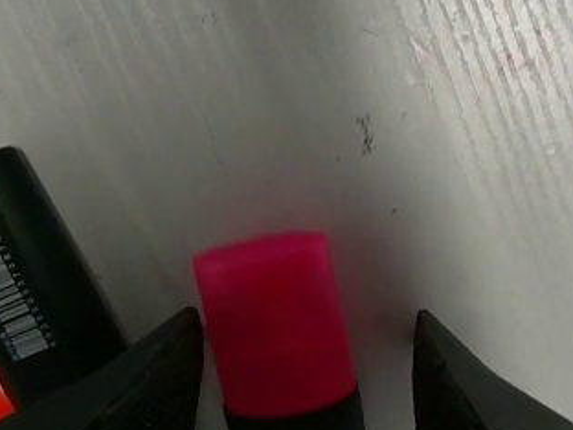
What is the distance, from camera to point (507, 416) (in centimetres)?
8.9

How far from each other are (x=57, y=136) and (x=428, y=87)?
0.238 feet

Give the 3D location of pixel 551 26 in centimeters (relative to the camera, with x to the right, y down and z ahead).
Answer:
(4.9, -3.5, 13.1)

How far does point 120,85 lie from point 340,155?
0.044 meters

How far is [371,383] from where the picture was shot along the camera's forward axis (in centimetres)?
15.1

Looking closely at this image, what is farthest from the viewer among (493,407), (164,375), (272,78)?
(272,78)

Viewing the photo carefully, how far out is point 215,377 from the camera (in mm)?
153

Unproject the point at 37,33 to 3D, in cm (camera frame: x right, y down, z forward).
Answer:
(-4.7, -3.4, 14.0)

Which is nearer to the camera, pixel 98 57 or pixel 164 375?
pixel 164 375

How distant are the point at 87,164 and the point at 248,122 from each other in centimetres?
3.3

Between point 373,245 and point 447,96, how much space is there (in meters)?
0.032

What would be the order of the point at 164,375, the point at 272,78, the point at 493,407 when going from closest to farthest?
the point at 493,407, the point at 164,375, the point at 272,78

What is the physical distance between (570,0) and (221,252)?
8.0 centimetres

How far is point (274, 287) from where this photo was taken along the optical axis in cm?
13.3

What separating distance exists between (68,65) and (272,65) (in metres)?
0.039

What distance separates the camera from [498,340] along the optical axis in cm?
14.7

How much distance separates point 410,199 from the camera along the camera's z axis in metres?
0.141

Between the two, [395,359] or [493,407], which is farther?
[395,359]

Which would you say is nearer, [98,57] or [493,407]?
[493,407]

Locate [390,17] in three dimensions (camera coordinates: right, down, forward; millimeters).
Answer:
(19, -36, 134)

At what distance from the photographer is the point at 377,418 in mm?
153

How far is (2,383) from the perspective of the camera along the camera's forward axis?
14.5 centimetres

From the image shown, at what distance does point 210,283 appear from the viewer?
5.32 inches
